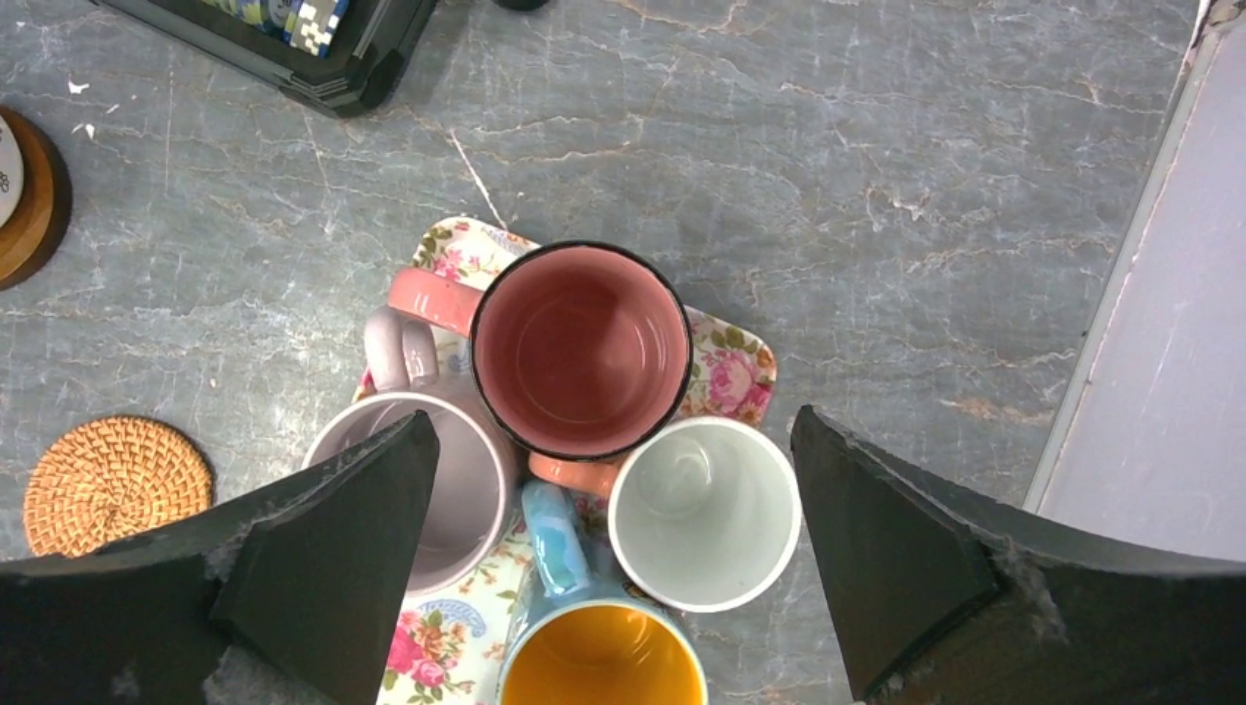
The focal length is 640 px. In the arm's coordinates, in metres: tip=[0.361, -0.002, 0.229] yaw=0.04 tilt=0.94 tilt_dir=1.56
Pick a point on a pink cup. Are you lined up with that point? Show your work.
Pink cup: pixel (573, 323)
Where the gripper would land if it went straight down: (592, 402)
Offset right in the image ≈ -0.010 m
Offset up in the image ≈ 0.044 m
Image right, in the arm's axes = (cos(yaw), sin(yaw)) = (cos(0.04), sin(0.04)) = (0.999, 0.040)
Image up, in the arm's axes = (-sin(yaw), cos(yaw)) = (-0.040, 0.999)
Move = offset right · image right + offset up · image up = -0.010 · (0.999, 0.040) + 0.044 · (-0.040, 0.999) = (-0.012, 0.044) m
Target = tip + move = (0.361, -0.002) + (-0.012, 0.044) = (0.349, 0.042) m
Length of the move = √((-0.012)² + 0.044²) = 0.046 m
Lined up (within 0.02 m)? 0.046 ≥ 0.02, so no
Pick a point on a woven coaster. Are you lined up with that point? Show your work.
Woven coaster: pixel (122, 478)
Where the gripper would land if it went straight down: (592, 402)
Offset right in the image ≈ -0.260 m
Offset up in the image ≈ -0.042 m
Image right, in the arm's axes = (cos(yaw), sin(yaw)) = (cos(0.04), sin(0.04)) = (0.999, 0.040)
Image up, in the arm's axes = (-sin(yaw), cos(yaw)) = (-0.040, 0.999)
Move = offset right · image right + offset up · image up = -0.260 · (0.999, 0.040) + (-0.042) · (-0.040, 0.999) = (-0.258, -0.052) m
Target = tip + move = (0.361, -0.002) + (-0.258, -0.052) = (0.103, -0.054) m
Length of the move = √((-0.258)² + (-0.052)²) = 0.263 m
Lined up (within 0.02 m)? 0.263 ≥ 0.02, so no
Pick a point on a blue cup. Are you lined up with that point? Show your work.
Blue cup: pixel (598, 646)
Where the gripper would land if it went straight down: (592, 402)
Offset right in the image ≈ 0.004 m
Offset up in the image ≈ -0.134 m
Image right, in the arm's axes = (cos(yaw), sin(yaw)) = (cos(0.04), sin(0.04)) = (0.999, 0.040)
Image up, in the arm's axes = (-sin(yaw), cos(yaw)) = (-0.040, 0.999)
Move = offset right · image right + offset up · image up = 0.004 · (0.999, 0.040) + (-0.134) · (-0.040, 0.999) = (0.009, -0.134) m
Target = tip + move = (0.361, -0.002) + (0.009, -0.134) = (0.370, -0.136) m
Length of the move = √(0.009² + (-0.134)²) = 0.134 m
Lined up (within 0.02 m)? 0.134 ≥ 0.02, so no
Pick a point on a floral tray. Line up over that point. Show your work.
Floral tray: pixel (447, 646)
Where the gripper would land if it went straight down: (592, 402)
Offset right in the image ≈ -0.082 m
Offset up in the image ≈ -0.139 m
Image right, in the arm's axes = (cos(yaw), sin(yaw)) = (cos(0.04), sin(0.04)) = (0.999, 0.040)
Image up, in the arm's axes = (-sin(yaw), cos(yaw)) = (-0.040, 0.999)
Move = offset right · image right + offset up · image up = -0.082 · (0.999, 0.040) + (-0.139) · (-0.040, 0.999) = (-0.076, -0.142) m
Target = tip + move = (0.361, -0.002) + (-0.076, -0.142) = (0.285, -0.144) m
Length of the move = √((-0.076)² + (-0.142)²) = 0.161 m
Already lined up (within 0.02 m)? 0.161 ≥ 0.02, so no
